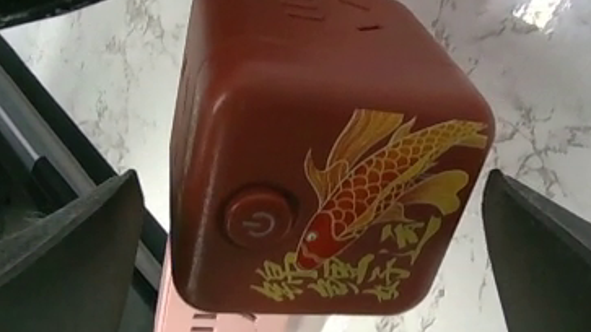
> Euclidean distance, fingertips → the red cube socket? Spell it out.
Four centimetres
